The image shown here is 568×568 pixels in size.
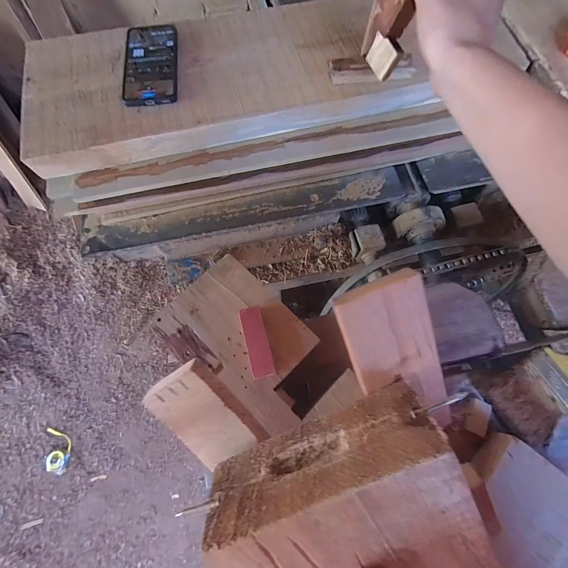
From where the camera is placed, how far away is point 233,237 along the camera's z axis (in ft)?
1.701

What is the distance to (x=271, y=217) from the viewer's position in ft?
1.660

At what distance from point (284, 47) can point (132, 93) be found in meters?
0.254

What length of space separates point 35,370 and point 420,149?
60.92 inches

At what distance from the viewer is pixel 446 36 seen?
0.889 ft

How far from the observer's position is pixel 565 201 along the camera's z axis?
0.690 feet

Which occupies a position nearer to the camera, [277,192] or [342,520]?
[342,520]

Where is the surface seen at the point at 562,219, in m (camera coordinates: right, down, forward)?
(0.203, -0.047, 0.216)

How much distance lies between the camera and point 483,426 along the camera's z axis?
0.300 m

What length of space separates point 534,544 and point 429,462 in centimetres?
26.5

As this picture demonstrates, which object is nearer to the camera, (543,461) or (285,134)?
(543,461)

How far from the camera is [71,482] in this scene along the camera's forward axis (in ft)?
3.507

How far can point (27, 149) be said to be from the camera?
16.91 inches

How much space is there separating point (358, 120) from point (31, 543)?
5.330 ft

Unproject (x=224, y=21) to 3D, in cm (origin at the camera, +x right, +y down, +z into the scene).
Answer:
(-10.4, -45.8, 51.7)

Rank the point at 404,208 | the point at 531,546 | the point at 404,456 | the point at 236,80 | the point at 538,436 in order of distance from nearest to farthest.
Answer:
the point at 404,456, the point at 531,546, the point at 538,436, the point at 236,80, the point at 404,208

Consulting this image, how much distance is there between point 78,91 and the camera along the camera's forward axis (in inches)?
18.06

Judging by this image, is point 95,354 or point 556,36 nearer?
point 556,36

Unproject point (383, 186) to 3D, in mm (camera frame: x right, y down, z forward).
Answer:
(176, -173, 526)

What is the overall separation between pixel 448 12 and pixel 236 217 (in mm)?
355

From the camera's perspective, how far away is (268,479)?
4.89 inches

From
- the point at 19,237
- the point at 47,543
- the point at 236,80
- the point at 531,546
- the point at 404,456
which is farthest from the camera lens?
the point at 19,237

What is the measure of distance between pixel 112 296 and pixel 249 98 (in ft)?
3.876
